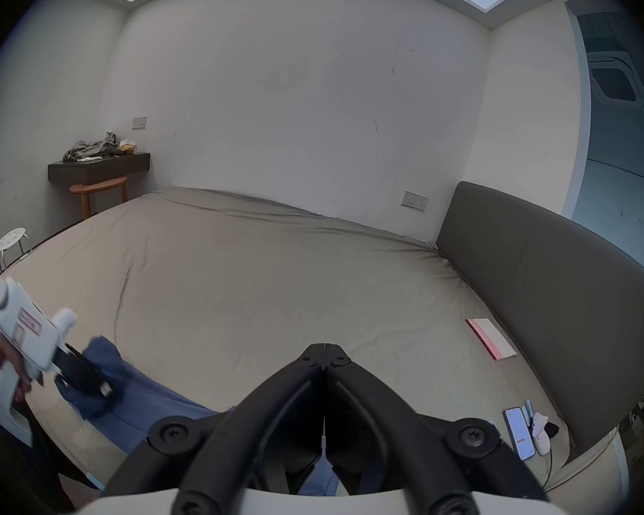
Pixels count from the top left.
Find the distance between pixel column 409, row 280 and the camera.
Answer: Close to 86.6 cm.
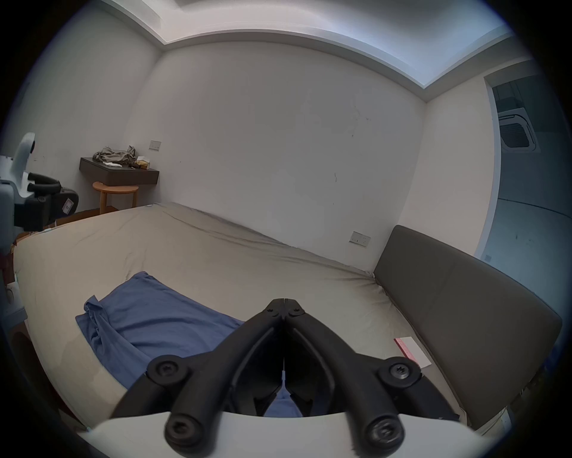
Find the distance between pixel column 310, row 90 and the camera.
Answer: Close to 110.2 cm.
